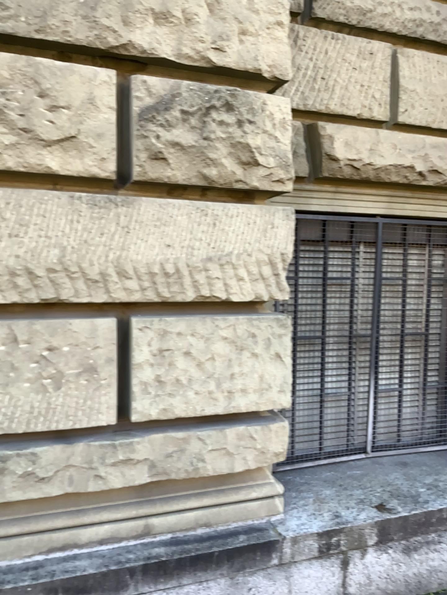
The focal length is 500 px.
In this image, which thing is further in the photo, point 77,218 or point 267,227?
point 267,227

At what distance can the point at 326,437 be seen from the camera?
3.18 metres

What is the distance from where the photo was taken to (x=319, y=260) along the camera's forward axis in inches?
122

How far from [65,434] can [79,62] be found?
1.52 m

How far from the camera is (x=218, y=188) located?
2.21 m

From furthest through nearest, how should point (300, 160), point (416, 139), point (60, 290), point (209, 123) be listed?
point (416, 139), point (300, 160), point (209, 123), point (60, 290)

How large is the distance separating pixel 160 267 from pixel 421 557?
1990mm

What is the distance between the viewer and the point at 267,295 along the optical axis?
227 cm

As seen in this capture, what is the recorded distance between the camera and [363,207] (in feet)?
9.54

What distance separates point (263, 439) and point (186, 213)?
1.08 metres

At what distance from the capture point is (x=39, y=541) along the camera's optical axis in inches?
80.5

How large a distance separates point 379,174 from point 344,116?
15.2 inches

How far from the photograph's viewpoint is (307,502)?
8.34ft

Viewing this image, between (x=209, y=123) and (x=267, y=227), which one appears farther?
(x=267, y=227)

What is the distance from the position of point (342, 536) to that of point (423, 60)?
2722 millimetres

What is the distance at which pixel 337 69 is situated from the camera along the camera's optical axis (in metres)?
2.78

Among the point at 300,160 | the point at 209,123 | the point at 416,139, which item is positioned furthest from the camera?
the point at 416,139

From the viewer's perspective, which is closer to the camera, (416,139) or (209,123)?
(209,123)

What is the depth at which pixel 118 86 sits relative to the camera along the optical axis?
6.70 ft

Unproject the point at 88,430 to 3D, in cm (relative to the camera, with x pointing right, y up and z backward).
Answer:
(-55, -57, -205)

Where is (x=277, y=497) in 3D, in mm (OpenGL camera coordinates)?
(266, -1008, -2430)

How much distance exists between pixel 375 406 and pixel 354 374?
0.26 metres

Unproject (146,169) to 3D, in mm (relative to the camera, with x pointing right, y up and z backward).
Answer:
(-316, 506, -2074)
